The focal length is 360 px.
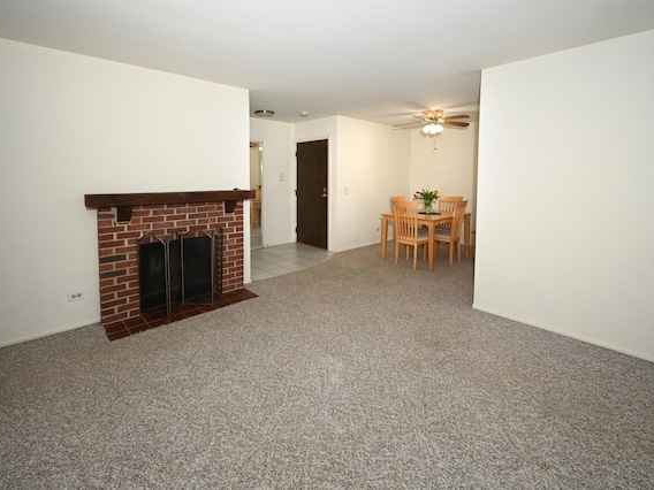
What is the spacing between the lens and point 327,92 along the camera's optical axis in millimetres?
4287

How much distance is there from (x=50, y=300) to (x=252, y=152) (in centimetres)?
644

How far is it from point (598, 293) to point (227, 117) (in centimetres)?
385

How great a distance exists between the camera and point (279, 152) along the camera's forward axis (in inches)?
258

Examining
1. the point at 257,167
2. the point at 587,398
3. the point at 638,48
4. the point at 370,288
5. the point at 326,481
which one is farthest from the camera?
the point at 257,167

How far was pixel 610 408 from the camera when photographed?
2115mm

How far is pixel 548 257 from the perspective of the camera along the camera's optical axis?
3.17 meters

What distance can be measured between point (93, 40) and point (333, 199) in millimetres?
4071

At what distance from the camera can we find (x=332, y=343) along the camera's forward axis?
2.86 m

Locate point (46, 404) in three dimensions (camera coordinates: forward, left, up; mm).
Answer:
(2015, 1615, -917)

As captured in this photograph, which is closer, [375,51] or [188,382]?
[188,382]

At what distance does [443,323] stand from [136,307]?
284 cm

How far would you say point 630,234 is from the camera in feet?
9.01

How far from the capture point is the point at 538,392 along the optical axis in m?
2.25

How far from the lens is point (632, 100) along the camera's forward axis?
266cm

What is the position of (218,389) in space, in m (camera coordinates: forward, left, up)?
(2.21, 0.68, -0.89)

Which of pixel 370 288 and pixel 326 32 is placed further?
pixel 370 288

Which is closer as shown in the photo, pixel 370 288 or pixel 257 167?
pixel 370 288

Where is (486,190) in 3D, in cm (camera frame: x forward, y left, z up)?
(351, -152, 53)

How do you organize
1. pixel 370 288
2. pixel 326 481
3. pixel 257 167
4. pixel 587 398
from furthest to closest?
pixel 257 167
pixel 370 288
pixel 587 398
pixel 326 481

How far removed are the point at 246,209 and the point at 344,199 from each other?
2.41m

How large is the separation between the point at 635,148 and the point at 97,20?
3.82 metres

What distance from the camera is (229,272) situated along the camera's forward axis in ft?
13.3
